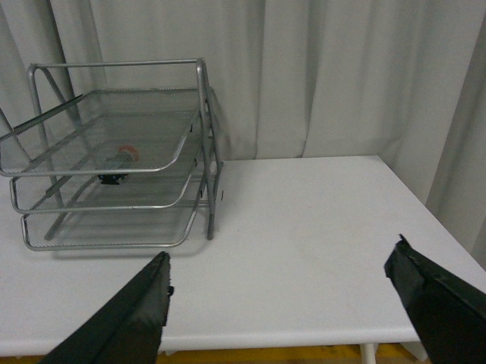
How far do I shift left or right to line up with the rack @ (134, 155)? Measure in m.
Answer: left 0.172
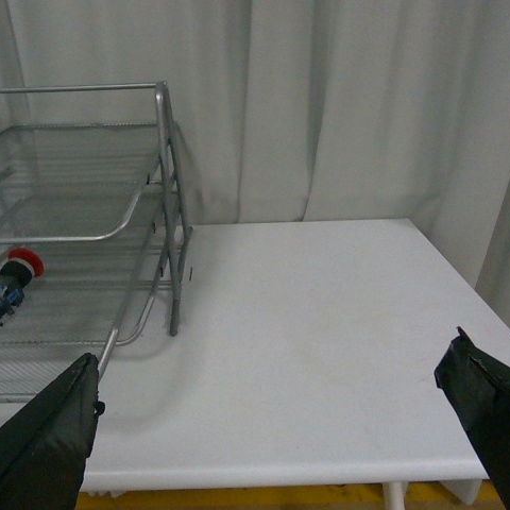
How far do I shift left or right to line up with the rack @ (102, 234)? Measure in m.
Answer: left 0.117
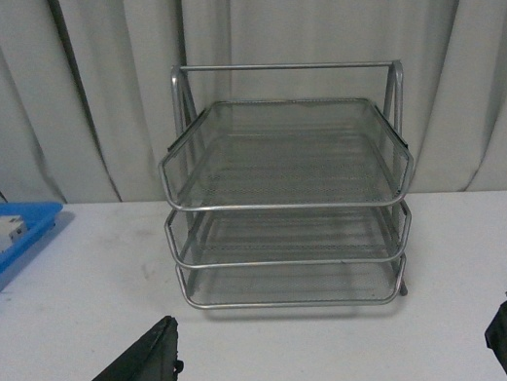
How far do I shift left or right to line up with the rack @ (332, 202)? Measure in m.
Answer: right 0.034
